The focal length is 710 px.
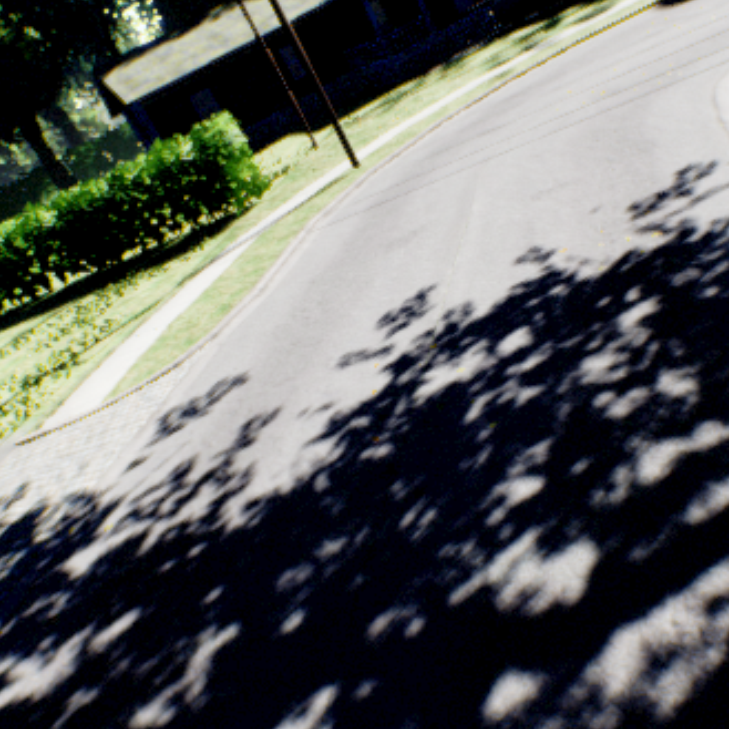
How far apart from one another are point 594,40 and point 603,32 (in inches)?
32.4

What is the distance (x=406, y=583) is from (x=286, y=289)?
27.4 ft

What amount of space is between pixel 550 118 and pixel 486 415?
984cm

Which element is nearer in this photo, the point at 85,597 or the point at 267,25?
the point at 85,597

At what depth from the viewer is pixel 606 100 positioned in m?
13.5

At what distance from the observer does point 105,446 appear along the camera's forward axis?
1060cm

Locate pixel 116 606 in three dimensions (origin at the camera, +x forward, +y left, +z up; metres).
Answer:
(7.08, 2.32, -2.25)

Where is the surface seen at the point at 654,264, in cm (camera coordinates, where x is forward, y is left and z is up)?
(748, -318, 110)

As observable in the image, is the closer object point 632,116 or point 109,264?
point 632,116

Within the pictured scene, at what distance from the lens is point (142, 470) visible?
9302mm

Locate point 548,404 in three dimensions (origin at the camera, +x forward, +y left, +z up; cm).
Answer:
(637, -168, -34)

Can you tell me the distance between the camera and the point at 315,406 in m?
8.52

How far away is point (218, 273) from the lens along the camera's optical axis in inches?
632

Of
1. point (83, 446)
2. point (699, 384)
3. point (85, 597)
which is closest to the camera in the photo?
point (699, 384)

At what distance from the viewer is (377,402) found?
790 cm

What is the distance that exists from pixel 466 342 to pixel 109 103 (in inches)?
1517

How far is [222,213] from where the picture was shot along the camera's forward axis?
23187 mm

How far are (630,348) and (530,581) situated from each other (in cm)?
263

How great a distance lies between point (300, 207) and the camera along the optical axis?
18.0 meters

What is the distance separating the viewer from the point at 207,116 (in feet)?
140

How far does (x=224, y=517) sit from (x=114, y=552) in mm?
1417

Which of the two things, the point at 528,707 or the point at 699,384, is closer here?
the point at 528,707

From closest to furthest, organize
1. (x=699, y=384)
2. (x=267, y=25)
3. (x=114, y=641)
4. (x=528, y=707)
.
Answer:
(x=528, y=707) < (x=699, y=384) < (x=114, y=641) < (x=267, y=25)
